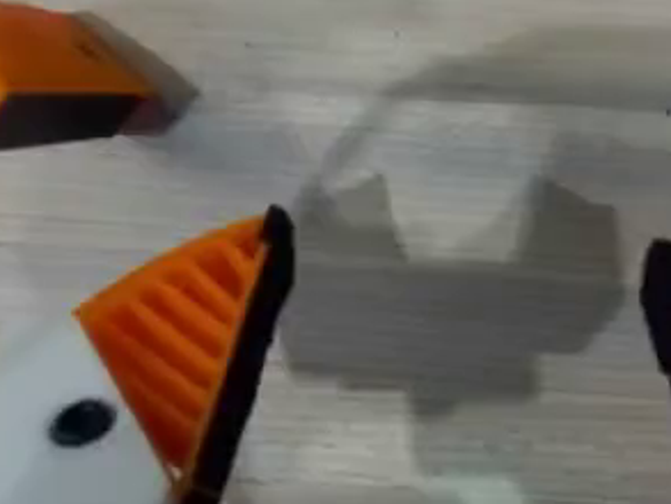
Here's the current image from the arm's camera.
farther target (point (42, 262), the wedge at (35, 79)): point (42, 262)
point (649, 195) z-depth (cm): 25.7
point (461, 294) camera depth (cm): 27.3
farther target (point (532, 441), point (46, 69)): point (532, 441)
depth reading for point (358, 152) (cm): 27.0
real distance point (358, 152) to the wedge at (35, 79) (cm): 10.0
